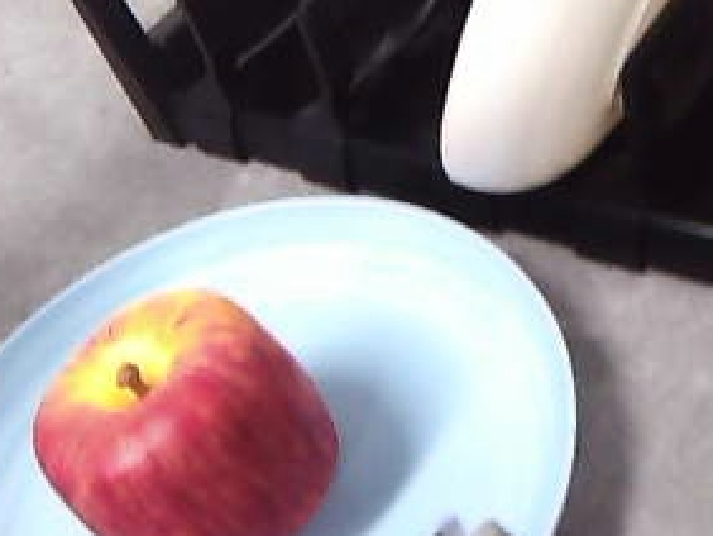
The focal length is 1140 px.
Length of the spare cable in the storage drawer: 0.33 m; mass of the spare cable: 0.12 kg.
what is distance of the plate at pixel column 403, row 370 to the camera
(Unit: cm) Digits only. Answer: 34.5
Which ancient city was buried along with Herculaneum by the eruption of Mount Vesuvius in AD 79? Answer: Pompeii
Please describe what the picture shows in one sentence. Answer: The picture shows a red and yellow apple on a light blue plate, beside a black rack-like object with a smooth white item in it, all on a grey surface.
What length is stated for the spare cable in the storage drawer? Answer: The stated length of the spare cable is 0.33 m.
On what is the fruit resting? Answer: On a light blue plate
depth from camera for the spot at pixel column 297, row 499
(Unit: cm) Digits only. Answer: 28.7
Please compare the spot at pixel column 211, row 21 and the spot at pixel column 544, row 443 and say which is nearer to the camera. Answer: spot at pixel column 544, row 443
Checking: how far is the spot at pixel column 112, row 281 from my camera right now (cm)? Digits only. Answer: 39.0
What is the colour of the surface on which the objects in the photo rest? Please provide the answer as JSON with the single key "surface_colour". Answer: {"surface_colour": "grey"}
